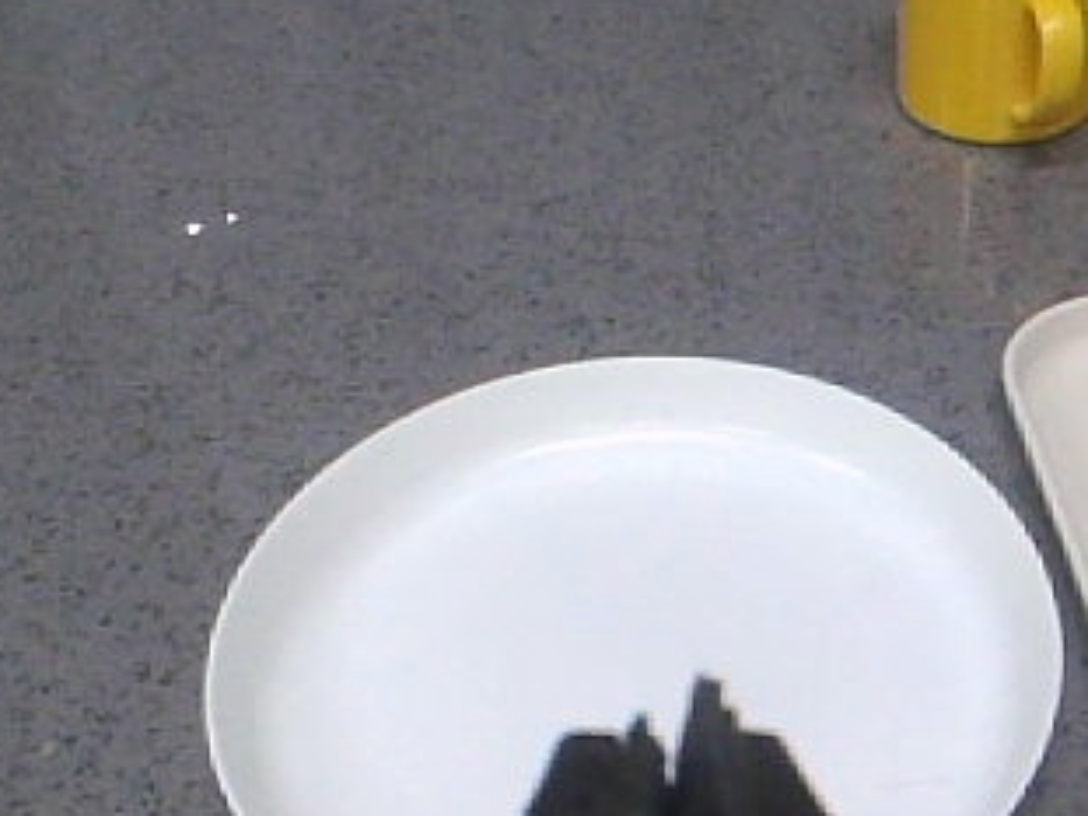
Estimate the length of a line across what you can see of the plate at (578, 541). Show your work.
Physical span ≈ 18.4 cm
Edge pixels: (207, 686), (1053, 604)
Span in the image = √((1053 − 207)² + (686 − 604)²) = 850 px
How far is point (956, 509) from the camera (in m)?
0.405
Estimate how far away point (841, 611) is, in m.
0.402
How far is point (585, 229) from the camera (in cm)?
53.0
